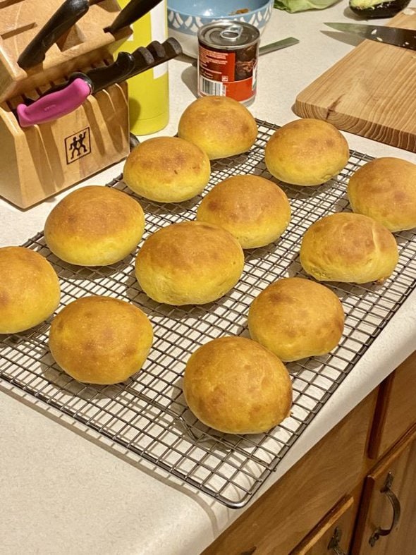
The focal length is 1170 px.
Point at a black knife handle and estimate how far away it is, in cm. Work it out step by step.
Pixel: (168, 56)
Edge pixels: (127, 76), (178, 43)
Size in pixels = sqrt((178 - 127)^2 + (76 - 43)^2) = 61 px
Actual size: about 7.1 cm
Depth = focal length * actual size / size in pixels = 1170 * 7.1 / 61 = 136.2 cm
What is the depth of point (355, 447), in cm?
133.6
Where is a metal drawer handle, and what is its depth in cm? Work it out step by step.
Pixel: (395, 511)
Edge pixels: (373, 546), (393, 476)
Size in pixels = sqrt((393 - 373)^2 + (546 - 476)^2) = 73 px
Actual size: about 9.3 cm
Depth = focal length * actual size / size in pixels = 1170 * 9.3 / 73 = 149.1 cm
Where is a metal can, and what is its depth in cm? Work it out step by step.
Pixel: (228, 60)
Edge pixels: (227, 21), (229, 96)
Size in pixels = sqrt((229 - 227)^2 + (96 - 21)^2) = 75 px
Actual size: about 9.8 cm
Depth = focal length * actual size / size in pixels = 1170 * 9.8 / 75 = 152.9 cm
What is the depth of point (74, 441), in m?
1.127
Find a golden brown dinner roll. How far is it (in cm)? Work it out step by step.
Pixel: (237, 386)
Edge pixels: (186, 365), (289, 406)
Size in pixels = sqrt((289 - 186)^2 + (406 - 365)^2) = 111 px
Actual size: about 10.6 cm
Depth = focal length * actual size / size in pixels = 1170 * 10.6 / 111 = 111.7 cm
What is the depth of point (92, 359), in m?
1.137
